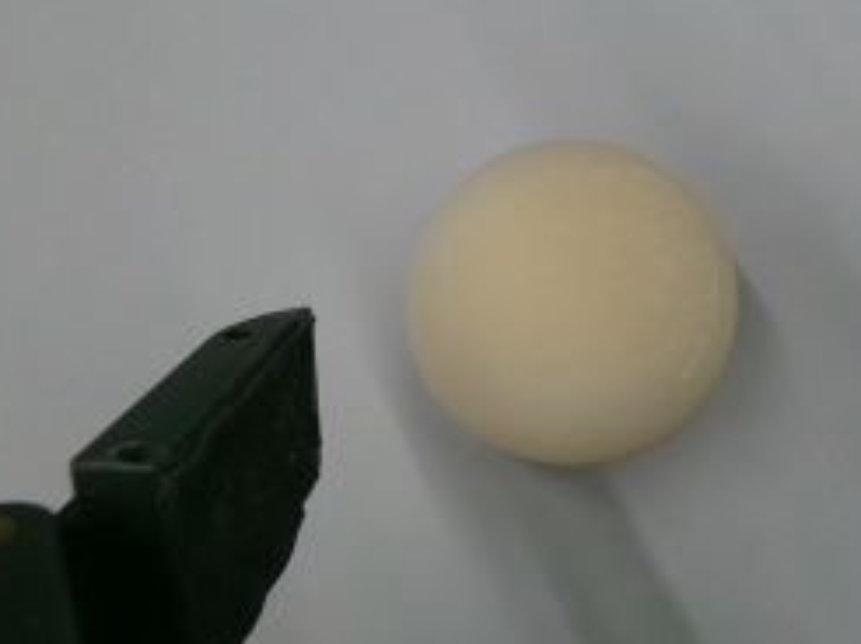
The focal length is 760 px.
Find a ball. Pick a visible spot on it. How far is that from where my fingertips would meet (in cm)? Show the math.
Where the fingertips would meet: pixel (587, 337), depth: about 11.2 cm
Ball: pixel (572, 309), depth: about 14.3 cm
Forward = object depth - fingertip depth = 14.3 - 11.2 = 3.1 cm
Right of the fingertips: about 0.0 cm
Down from the fingertips: about -0.3 cm
Straight-line distance = sqrt(forward^2 + right^2 + down^2) = sqrt(3.1^2 + 0.0^2 + (-0.3)^2) = 3.1 cm
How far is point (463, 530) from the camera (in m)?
0.16
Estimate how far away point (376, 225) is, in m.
0.18
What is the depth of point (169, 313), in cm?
18.0
